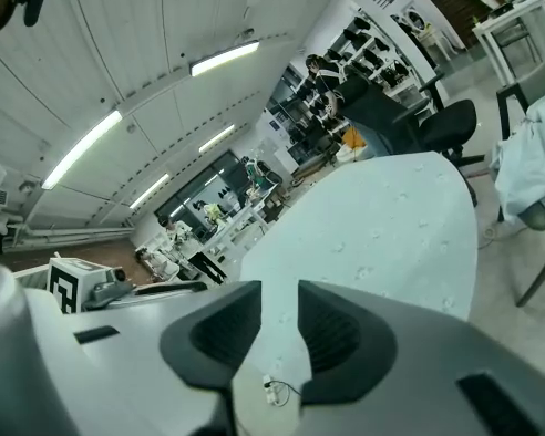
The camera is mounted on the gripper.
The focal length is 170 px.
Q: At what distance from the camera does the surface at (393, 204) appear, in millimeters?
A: ~268 mm
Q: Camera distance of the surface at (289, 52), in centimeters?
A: ~294.5 cm
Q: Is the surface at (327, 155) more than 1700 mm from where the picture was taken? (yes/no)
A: Yes
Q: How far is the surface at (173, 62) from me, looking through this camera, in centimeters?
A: ~145.8 cm
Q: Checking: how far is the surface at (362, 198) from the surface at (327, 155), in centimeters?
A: ~392.0 cm
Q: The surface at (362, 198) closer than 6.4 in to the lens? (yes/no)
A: No
